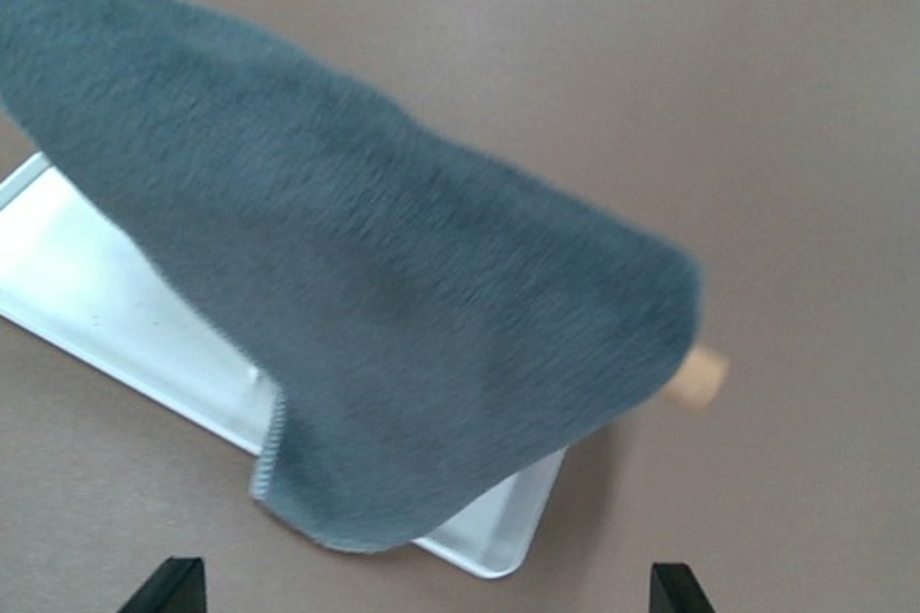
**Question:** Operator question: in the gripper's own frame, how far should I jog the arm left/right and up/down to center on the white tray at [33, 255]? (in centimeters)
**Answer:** 15.7 left and 6.6 up

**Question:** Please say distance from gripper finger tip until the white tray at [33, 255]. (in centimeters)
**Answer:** 21.1

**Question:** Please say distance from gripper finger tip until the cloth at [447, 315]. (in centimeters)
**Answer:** 6.1

